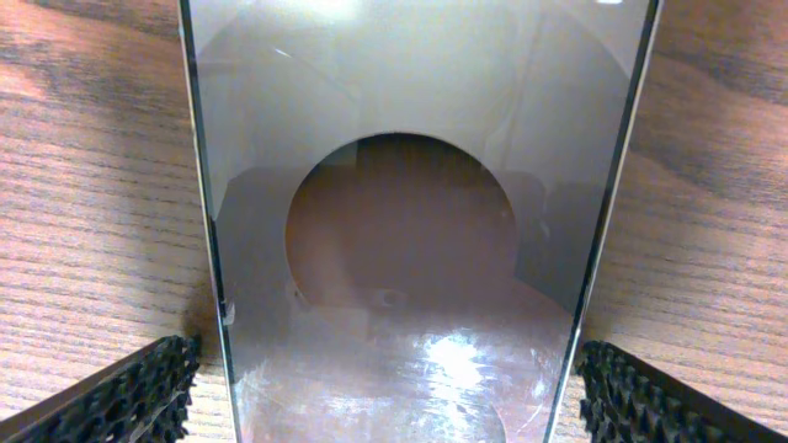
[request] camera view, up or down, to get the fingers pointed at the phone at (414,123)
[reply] up
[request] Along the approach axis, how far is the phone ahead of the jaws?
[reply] 0.7 cm
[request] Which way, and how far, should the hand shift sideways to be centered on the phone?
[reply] right by 0.4 cm
